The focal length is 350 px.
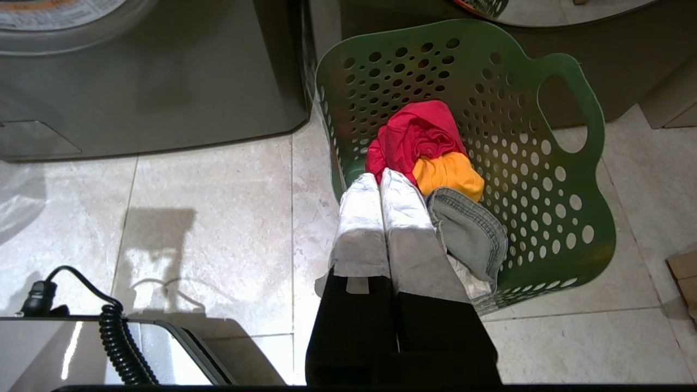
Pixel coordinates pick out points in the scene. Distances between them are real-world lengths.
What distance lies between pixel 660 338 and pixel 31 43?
106.3cm

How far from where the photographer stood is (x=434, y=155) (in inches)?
23.35

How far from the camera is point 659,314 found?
595 mm

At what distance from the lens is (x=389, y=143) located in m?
0.597

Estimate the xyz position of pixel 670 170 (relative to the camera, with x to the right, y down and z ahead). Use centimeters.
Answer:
(67.2, -4.8, 71.9)

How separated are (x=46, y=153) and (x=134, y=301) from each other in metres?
0.352

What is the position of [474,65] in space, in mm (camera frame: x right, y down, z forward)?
(188, -193, 523)

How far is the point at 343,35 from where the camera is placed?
50.4cm

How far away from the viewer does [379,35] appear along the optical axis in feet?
1.533

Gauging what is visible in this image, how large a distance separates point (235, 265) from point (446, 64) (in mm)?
495

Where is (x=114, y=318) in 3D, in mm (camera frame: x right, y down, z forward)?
(-243, 130, 361)

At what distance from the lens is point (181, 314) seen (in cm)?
60.3

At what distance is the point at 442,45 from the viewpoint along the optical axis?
1.645 feet

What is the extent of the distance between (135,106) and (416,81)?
1.553 feet

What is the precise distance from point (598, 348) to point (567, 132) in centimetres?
43.6

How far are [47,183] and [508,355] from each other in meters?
0.937

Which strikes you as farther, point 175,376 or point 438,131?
point 438,131

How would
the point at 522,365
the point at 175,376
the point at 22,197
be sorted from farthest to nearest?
the point at 22,197 > the point at 522,365 > the point at 175,376

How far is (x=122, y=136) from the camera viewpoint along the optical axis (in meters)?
0.662

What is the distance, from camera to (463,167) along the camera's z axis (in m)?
0.582

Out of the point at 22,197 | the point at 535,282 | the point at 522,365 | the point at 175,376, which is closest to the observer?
the point at 175,376

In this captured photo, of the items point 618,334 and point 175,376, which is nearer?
point 175,376
